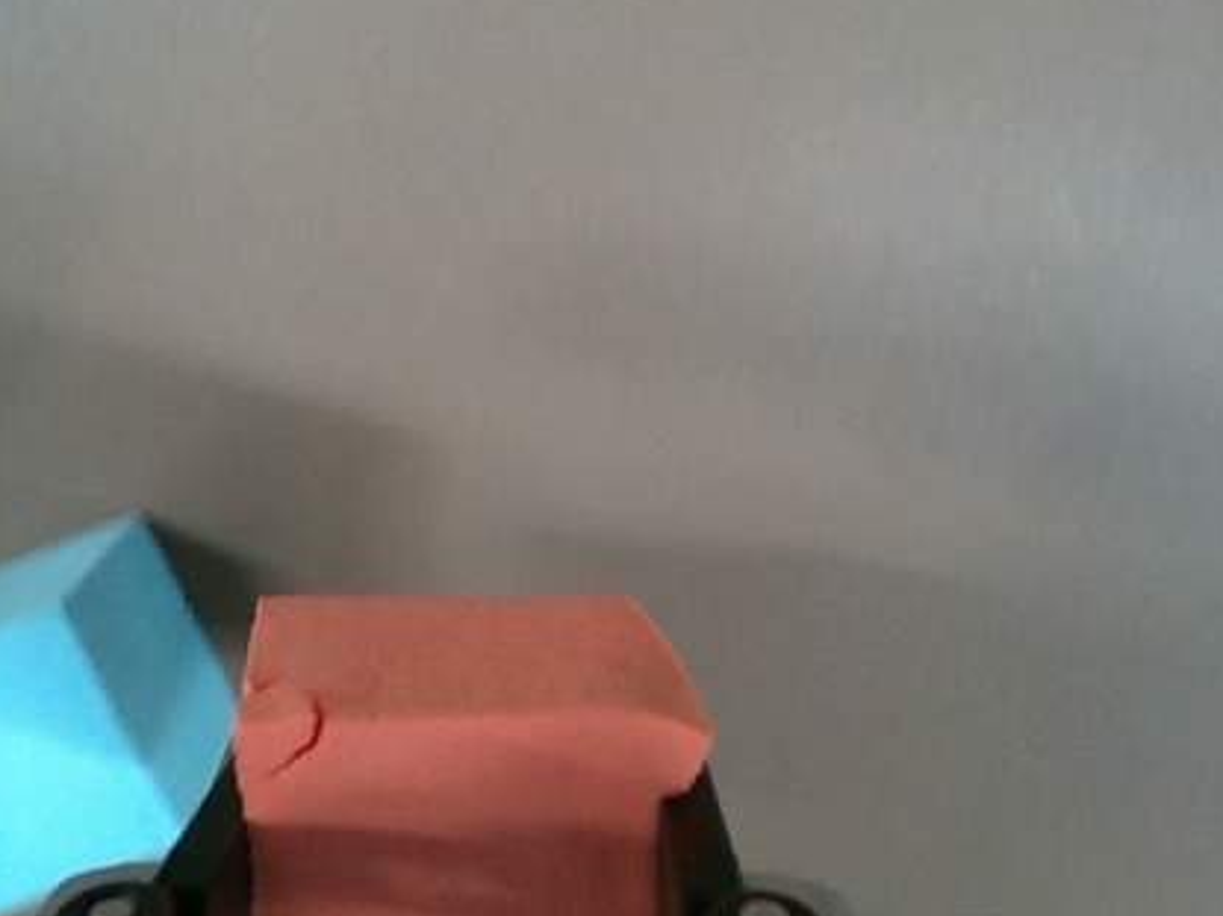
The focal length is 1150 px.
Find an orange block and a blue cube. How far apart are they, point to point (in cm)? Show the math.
Orange block: pixel (455, 761), depth ≈ 13.4 cm
Blue cube: pixel (22, 737), depth ≈ 23.1 cm
Difference in the image plane ≈ 9.9 cm
Depth difference = 23.1 − 13.4 = 9.7 cm
Distance = √(difference in the image plane² + depth difference²) = √(9.9² + 9.7²) = 13.9 cm
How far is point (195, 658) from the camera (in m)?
0.28
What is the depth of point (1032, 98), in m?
0.27
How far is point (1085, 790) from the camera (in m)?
0.31
